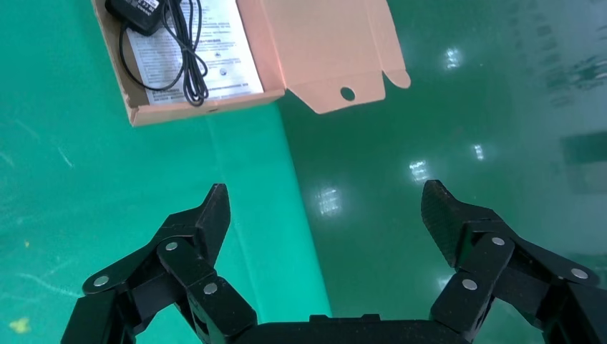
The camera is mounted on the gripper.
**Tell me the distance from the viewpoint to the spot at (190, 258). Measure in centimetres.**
It's roughly 9.4 centimetres from the lens.

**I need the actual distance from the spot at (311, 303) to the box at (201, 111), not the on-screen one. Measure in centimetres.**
Looks like 30.1 centimetres.

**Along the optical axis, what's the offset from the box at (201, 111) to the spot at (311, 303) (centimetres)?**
Approximately 7.2 centimetres.

